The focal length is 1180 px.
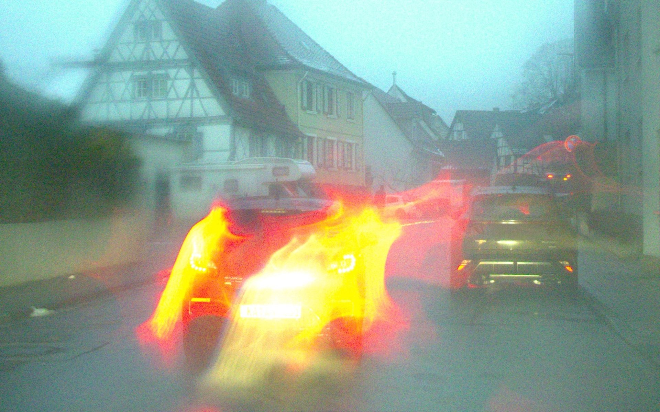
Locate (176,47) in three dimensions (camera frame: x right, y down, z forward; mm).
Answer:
(-6651, -6747, 51625)

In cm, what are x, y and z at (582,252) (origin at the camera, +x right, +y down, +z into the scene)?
(364, 72, 1683)

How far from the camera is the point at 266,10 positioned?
60471 mm

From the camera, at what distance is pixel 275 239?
963 cm

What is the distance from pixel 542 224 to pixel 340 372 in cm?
775

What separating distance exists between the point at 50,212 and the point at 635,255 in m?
12.3

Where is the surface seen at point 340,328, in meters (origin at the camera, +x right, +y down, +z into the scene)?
(0.11, 1.02, 9.57)

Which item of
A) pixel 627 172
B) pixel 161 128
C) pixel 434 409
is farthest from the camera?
pixel 161 128

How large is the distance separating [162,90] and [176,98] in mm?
908

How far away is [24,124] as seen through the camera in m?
17.9

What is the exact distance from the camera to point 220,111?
2007 inches

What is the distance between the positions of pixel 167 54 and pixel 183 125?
10.5 ft

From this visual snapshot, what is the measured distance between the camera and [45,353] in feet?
35.9

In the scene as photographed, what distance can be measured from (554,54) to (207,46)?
1726cm

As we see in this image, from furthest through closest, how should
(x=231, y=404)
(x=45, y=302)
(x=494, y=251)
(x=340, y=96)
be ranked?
(x=340, y=96) → (x=494, y=251) → (x=45, y=302) → (x=231, y=404)

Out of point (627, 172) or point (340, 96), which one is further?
point (340, 96)

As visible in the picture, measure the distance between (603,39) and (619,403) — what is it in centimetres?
4036

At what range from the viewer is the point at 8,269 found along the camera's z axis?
17.5 m

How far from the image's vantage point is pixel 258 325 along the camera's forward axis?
375 inches

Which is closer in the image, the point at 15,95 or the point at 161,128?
the point at 15,95

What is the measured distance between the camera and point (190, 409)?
9.43 meters

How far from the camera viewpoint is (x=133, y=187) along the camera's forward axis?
25080 mm
